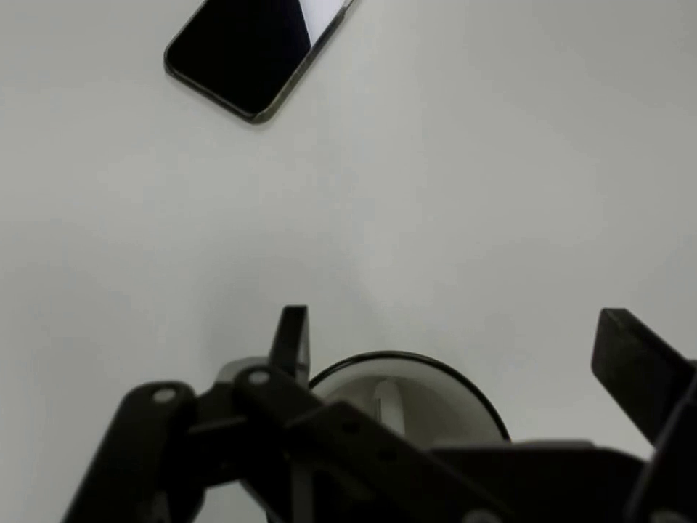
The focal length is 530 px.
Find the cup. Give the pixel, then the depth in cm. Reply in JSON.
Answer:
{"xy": [450, 407], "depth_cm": 22.6}

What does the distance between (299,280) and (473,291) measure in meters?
0.100

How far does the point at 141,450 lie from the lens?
0.305ft

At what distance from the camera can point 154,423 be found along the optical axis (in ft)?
0.327

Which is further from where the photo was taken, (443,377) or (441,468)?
(443,377)

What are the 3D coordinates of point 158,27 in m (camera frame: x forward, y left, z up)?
(0.331, 0.117, 0.144)

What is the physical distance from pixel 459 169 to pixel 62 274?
9.21 inches

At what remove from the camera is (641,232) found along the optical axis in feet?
1.058

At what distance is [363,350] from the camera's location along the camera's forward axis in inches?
11.58

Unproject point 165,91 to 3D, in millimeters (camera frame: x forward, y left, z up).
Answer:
(321, 110, 102)

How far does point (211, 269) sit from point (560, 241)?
0.671 ft

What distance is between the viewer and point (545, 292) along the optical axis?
0.310 meters

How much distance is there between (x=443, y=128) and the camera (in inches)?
12.97

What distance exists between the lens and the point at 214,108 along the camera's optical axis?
12.65 inches

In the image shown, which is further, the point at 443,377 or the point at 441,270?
the point at 441,270

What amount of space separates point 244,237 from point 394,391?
12.1 cm

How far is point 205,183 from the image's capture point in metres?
0.310

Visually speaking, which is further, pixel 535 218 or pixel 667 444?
pixel 535 218
